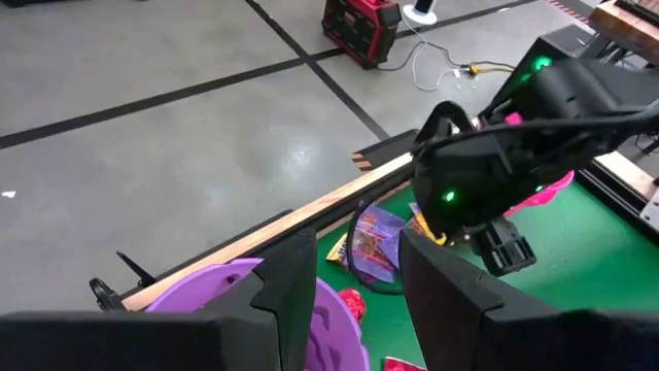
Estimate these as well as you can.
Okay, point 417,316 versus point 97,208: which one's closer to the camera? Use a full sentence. In the depth comparison of point 417,316 and point 97,208, the closer one is point 417,316.
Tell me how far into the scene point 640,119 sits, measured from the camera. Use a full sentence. The z-distance from the camera to point 640,119 is 0.23m.
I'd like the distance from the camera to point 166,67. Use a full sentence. The camera is separated from point 166,67 by 1.84m.
